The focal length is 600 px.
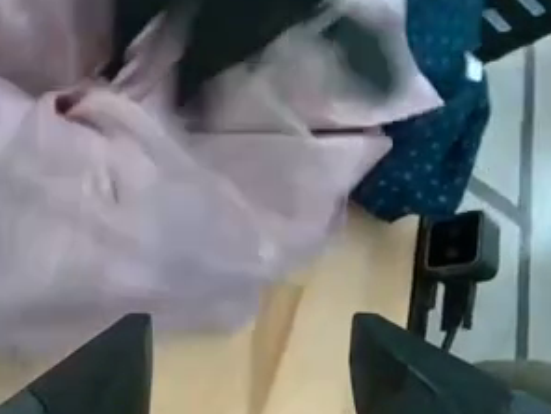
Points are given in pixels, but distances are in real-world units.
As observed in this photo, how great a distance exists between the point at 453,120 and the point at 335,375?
189mm

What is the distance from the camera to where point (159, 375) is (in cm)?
32.3

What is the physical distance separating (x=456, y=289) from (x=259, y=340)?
17.5 centimetres

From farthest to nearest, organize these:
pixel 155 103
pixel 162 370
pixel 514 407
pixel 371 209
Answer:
1. pixel 371 209
2. pixel 162 370
3. pixel 155 103
4. pixel 514 407

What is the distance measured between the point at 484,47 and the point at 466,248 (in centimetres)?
47.5

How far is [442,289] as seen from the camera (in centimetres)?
47.8

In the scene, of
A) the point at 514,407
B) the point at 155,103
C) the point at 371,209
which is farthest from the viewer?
the point at 371,209

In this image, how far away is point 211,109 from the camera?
0.265 m

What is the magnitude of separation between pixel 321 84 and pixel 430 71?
174 millimetres

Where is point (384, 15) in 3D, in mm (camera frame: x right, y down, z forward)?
(44, -80, 263)

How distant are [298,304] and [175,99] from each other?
18.8 cm

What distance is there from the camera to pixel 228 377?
35.2 centimetres

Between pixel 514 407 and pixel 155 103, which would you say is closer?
pixel 514 407

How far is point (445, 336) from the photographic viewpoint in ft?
1.555

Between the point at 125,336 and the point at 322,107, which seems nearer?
the point at 125,336

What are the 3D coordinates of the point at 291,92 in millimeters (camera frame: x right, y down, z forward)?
(6, -50, 268)

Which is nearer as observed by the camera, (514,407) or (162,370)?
(514,407)

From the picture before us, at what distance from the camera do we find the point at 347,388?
410 millimetres

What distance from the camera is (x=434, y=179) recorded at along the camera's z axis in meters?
0.430

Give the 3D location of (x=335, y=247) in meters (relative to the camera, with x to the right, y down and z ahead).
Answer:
(0.041, 0.029, 0.435)

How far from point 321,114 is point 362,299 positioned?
0.201 meters

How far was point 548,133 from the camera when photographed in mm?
2632

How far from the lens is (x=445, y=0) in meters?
0.434
